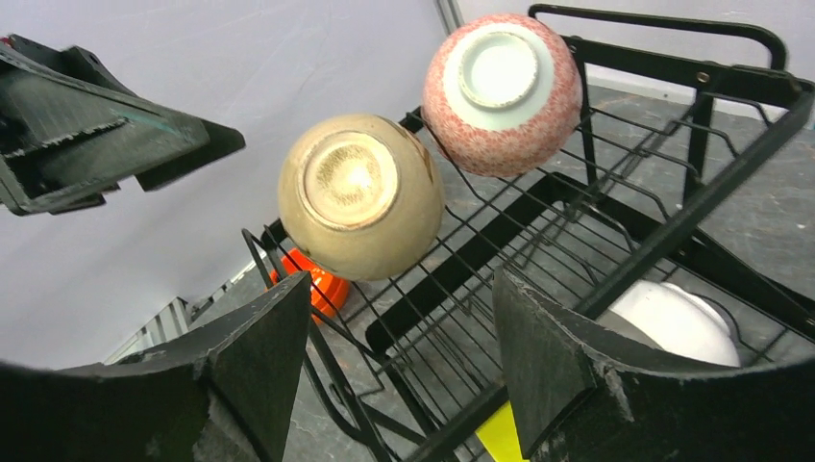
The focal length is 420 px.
Input: If I'm looking through this camera, how far away is the pink bowl at 502,101?
Output: 25.6 cm
Input: Not the length, the width: how wide is the pink bowl at 502,101?
Output: 10.1 cm
Input: In this image, is the beige bowl at 360,192 narrower than 7 cm? (yes/no)
Output: no
